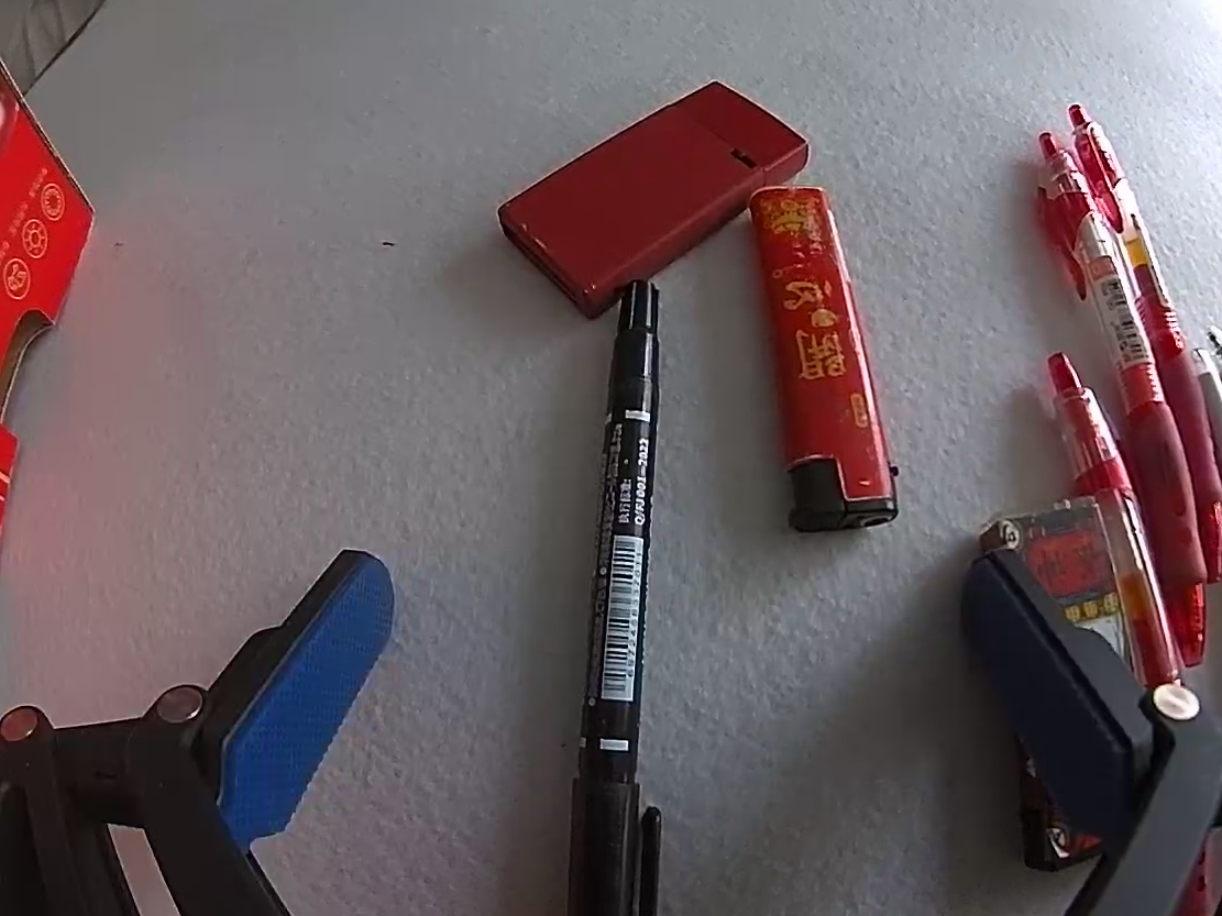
**Do you know how wide the red lighter seen at (841, 477) is?**
I'd estimate 0.018 meters.

**How far away does the red pen seen at (1074, 219) sit from the point where this was shot?**
Maybe 0.151 meters.

**Where along the depth axis is the black marker, counting from the camera?**
The depth is 0.087 meters.

**Based on this photo, what's the distance between the black marker seen at (615, 849) and the red pen seen at (1074, 219)?**
Looks like 0.174 meters.

